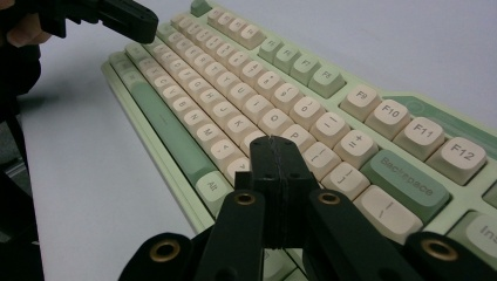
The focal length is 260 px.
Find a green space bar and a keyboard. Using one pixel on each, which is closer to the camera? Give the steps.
Green space bar: at (193, 162), depth: about 15.8 cm
Keyboard: at (216, 87), depth: about 19.9 cm
Comparison: 15.8 < 19.9
Closer to the camera: green space bar
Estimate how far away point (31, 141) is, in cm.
24.3
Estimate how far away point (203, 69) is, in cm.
21.2
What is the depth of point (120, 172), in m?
0.199
